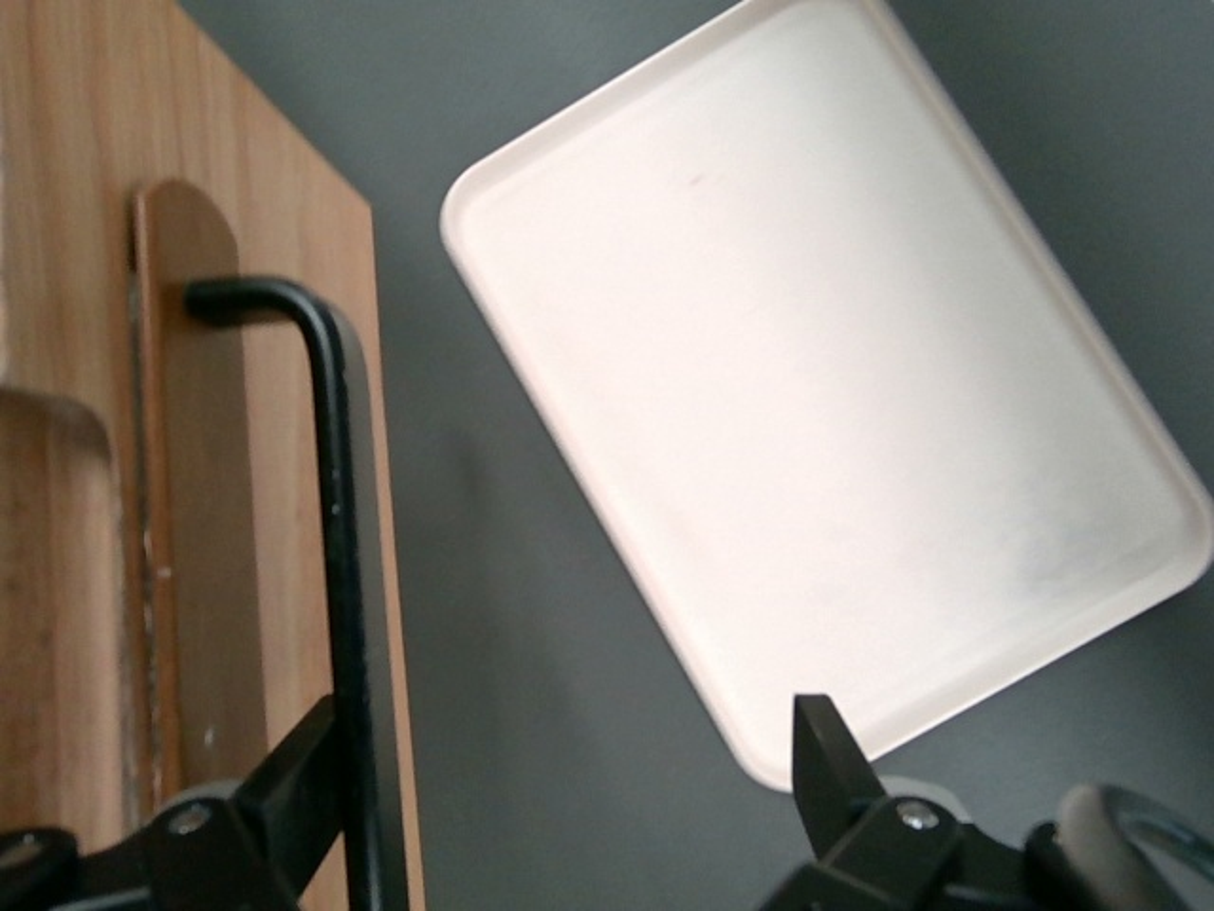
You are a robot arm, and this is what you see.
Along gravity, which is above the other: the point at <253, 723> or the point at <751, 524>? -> It's the point at <253, 723>.
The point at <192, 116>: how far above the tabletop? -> It's 22.6 centimetres up.
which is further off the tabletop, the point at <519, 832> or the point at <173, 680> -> It's the point at <173, 680>.
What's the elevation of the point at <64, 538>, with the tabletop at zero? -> Its height is 26.6 centimetres.
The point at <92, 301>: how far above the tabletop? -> It's 26.6 centimetres up.
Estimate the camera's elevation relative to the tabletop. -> It's 39.7 centimetres up.
